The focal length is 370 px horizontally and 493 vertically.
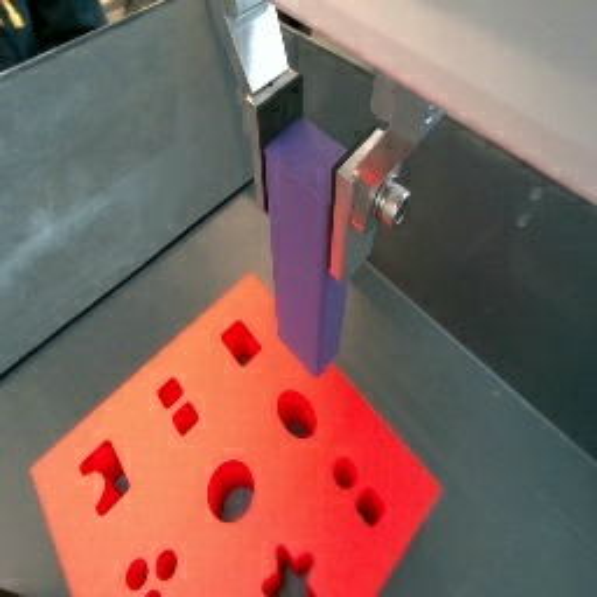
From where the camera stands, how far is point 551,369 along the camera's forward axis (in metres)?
0.322

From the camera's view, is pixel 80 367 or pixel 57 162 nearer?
pixel 80 367

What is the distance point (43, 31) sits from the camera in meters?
0.657

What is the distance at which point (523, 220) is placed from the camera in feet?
0.994

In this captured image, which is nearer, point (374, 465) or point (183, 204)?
point (374, 465)

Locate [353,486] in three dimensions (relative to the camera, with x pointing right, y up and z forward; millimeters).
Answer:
(46, -105, 271)

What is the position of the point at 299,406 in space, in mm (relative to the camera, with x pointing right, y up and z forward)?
(7, -71, 317)

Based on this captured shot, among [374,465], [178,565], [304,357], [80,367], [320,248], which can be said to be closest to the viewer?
[320,248]

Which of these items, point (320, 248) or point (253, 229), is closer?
point (320, 248)

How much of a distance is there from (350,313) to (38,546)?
33.0cm

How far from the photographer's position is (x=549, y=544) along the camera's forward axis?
29.0cm

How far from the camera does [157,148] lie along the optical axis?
0.465 m

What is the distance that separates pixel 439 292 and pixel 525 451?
0.134 metres

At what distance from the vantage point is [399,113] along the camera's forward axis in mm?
106

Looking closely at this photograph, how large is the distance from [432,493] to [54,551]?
307mm

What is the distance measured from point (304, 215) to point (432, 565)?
0.847ft

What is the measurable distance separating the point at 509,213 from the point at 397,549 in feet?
0.738

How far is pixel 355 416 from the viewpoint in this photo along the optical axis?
0.297m

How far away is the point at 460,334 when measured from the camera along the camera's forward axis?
1.240 ft

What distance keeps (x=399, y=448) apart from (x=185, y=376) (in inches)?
7.30

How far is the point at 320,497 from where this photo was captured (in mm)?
267

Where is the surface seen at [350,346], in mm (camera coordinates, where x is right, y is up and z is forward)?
(63, -38, 386)

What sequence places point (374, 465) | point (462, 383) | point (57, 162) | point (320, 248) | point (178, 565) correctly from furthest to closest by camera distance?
point (57, 162) > point (462, 383) > point (374, 465) > point (178, 565) > point (320, 248)
